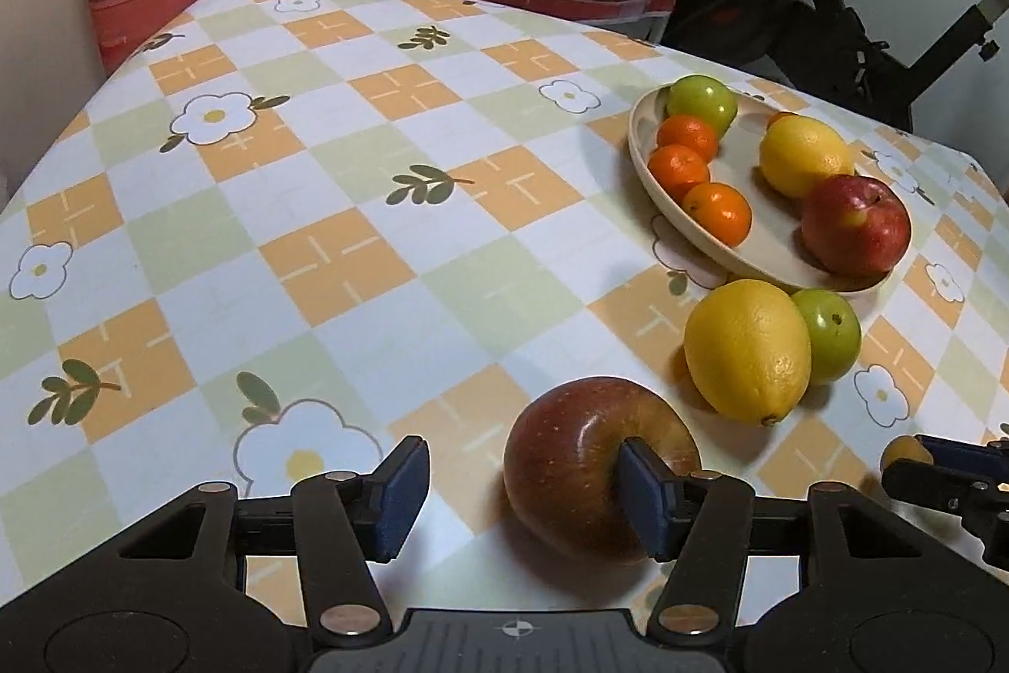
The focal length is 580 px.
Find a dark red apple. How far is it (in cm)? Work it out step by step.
Location: (562, 445)
Endpoints: (547, 542), (642, 387)
Apparent size = sqrt((642 - 547)^2 + (542 - 387)^2) = 182 px
Real size: about 5.5 cm
Distance = focal length * real size / apparent size = 580 * 5.5 / 182 = 17.5 cm
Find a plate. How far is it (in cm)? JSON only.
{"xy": [780, 216], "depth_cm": 34.6}
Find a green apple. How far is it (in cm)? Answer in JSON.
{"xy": [835, 334], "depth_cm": 24.3}
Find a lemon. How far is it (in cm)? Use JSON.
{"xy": [745, 338], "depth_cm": 21.8}
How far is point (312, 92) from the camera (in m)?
0.334
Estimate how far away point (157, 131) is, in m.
0.289
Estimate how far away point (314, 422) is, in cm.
21.2
